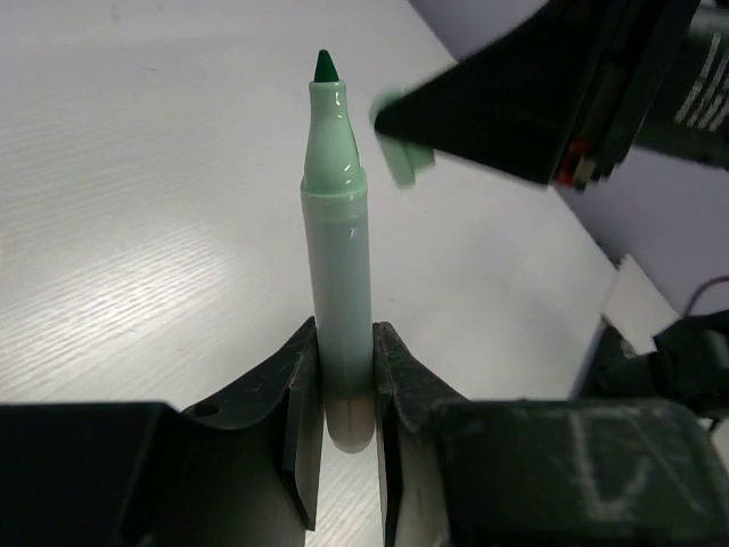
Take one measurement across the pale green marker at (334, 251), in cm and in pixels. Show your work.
True span: about 1.3 cm
Endpoints: (309, 252), (368, 250)
Span in pixels = sqrt((368 - 309)^2 + (252 - 250)^2) = 59 px
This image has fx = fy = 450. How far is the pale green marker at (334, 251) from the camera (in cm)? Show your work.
Distance from the camera = focal length * true span / span in pixels = 450 * 1.3 / 59 = 9.9 cm
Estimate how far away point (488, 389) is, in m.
0.394
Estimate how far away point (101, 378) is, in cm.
23.5
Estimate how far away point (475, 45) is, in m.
0.682
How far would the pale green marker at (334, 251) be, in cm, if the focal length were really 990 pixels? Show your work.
Distance from the camera = focal length * true span / span in pixels = 990 * 1.3 / 59 = 21.8 cm
